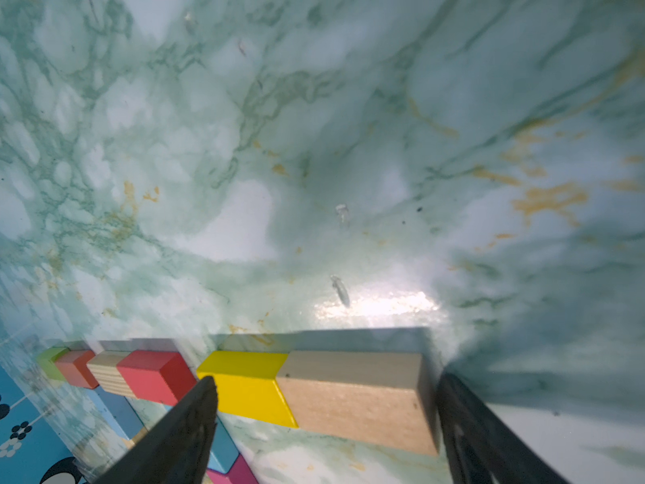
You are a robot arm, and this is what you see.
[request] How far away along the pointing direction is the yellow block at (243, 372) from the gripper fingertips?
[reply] Around 2.2 cm to go.
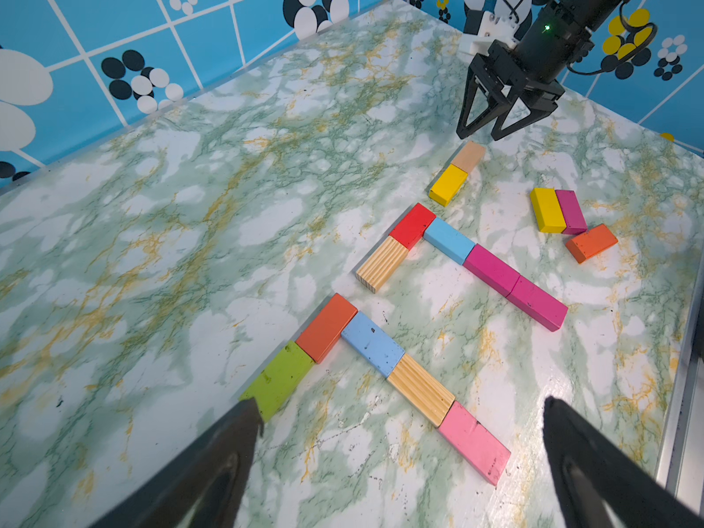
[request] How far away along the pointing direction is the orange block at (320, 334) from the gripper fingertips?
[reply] Around 16.1 cm to go.
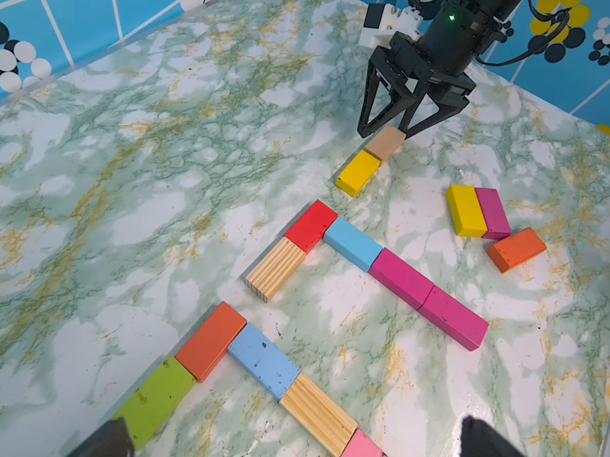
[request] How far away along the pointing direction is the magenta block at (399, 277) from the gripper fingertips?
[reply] Around 23.4 cm to go.
